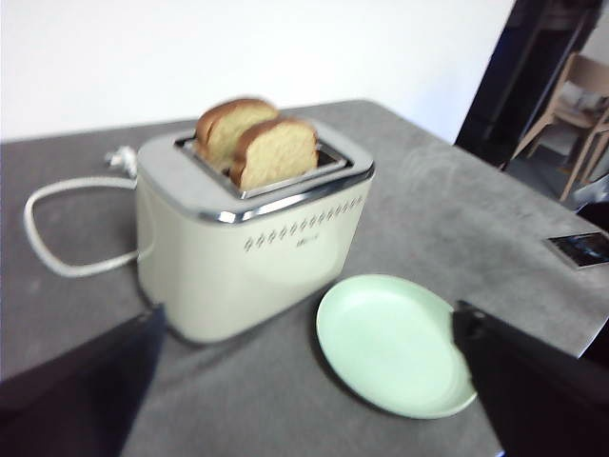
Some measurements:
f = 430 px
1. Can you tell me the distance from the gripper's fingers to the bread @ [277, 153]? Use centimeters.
The straight-line distance between the gripper tips and the bread @ [277, 153] is 31.4 cm.
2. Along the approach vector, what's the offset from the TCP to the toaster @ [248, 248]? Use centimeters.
Measured along the approach axis, the fingertips are short of the toaster @ [248, 248] by 24.9 cm.
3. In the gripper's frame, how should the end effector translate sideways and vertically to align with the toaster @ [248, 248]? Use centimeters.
To line the gripper up with the toaster @ [248, 248] in its own frame, it should move 5.7 cm to the left and 8.3 cm down.
